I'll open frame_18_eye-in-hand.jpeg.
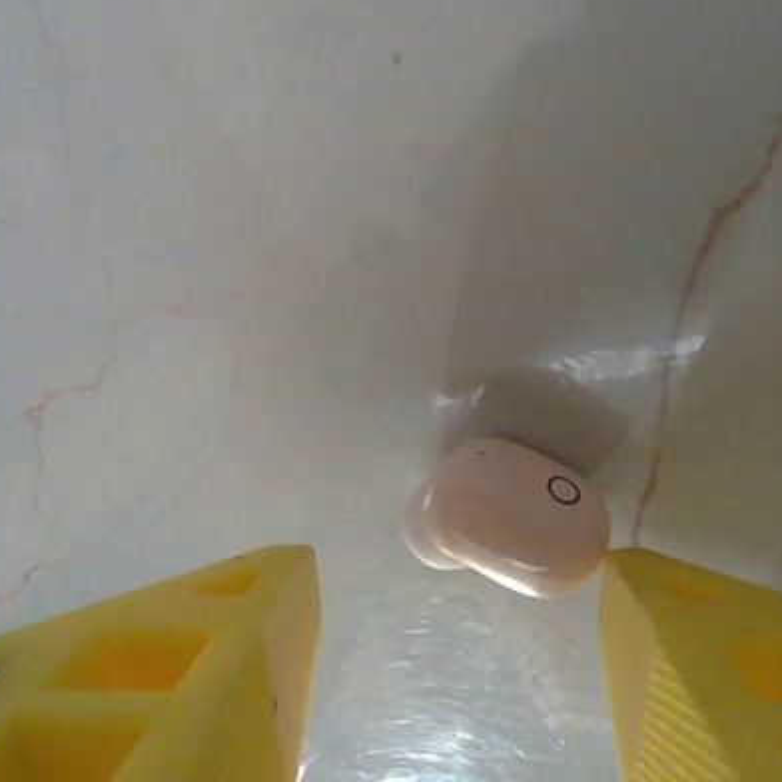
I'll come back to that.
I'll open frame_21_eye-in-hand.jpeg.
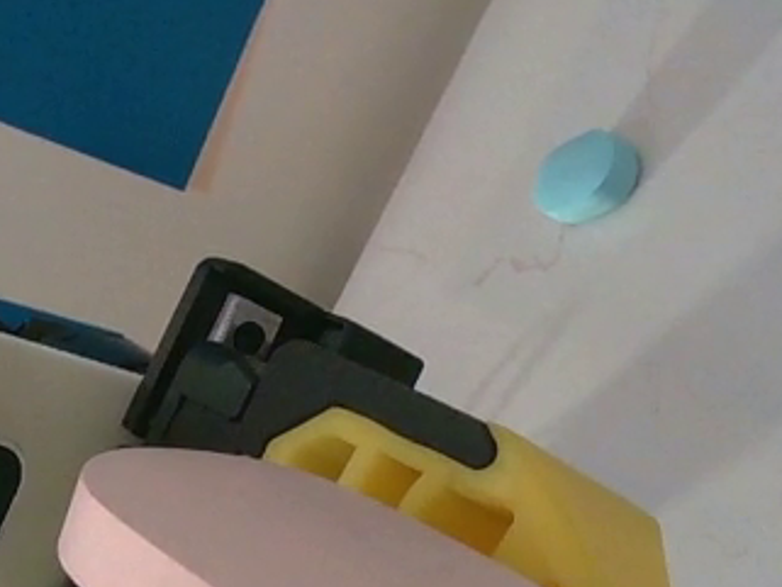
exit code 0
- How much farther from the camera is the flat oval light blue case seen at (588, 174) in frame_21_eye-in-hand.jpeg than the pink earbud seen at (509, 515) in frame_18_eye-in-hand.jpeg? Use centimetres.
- 40.6 cm
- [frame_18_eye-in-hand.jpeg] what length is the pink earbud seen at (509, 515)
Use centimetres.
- 2.3 cm
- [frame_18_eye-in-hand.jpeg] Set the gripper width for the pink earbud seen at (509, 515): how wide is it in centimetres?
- 1.6 cm
